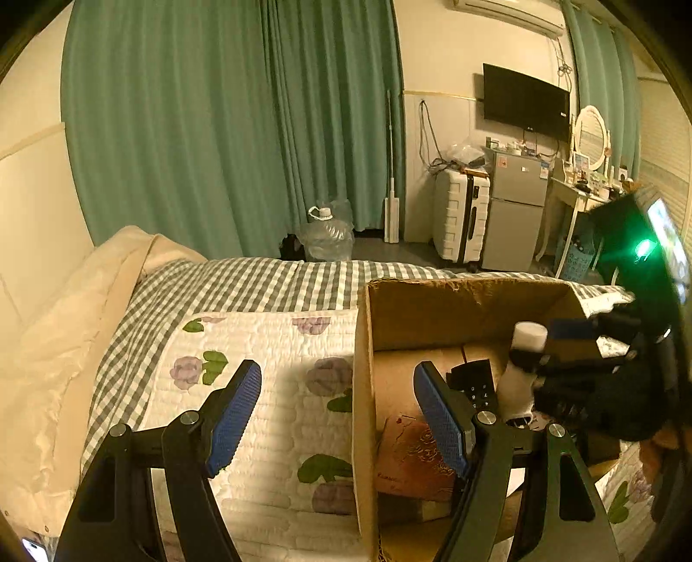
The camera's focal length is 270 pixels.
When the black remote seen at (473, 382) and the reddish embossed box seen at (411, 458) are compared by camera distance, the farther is the black remote.
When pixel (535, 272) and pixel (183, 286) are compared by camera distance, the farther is pixel (535, 272).
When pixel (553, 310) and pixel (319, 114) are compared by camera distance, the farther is pixel (319, 114).
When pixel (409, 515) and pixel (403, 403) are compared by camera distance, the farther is pixel (403, 403).
